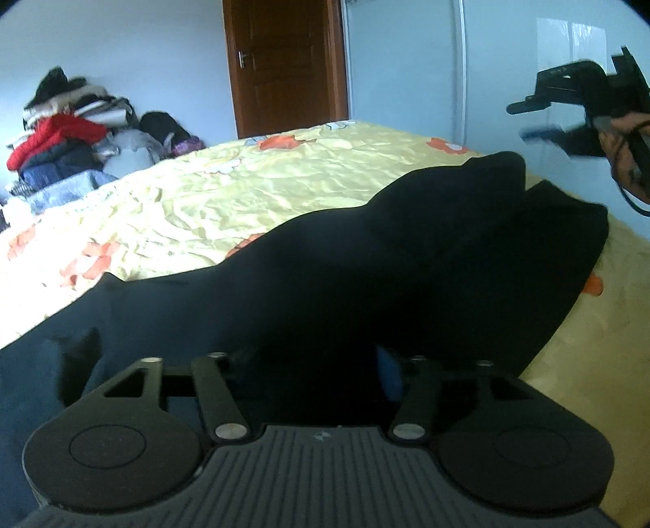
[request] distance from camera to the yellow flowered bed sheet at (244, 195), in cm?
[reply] 35.6
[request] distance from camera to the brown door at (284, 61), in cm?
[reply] 200.4
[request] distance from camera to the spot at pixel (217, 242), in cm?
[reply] 27.2
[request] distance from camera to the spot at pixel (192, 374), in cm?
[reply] 8.7
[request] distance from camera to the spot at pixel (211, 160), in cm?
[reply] 50.7
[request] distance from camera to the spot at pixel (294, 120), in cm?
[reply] 230.6
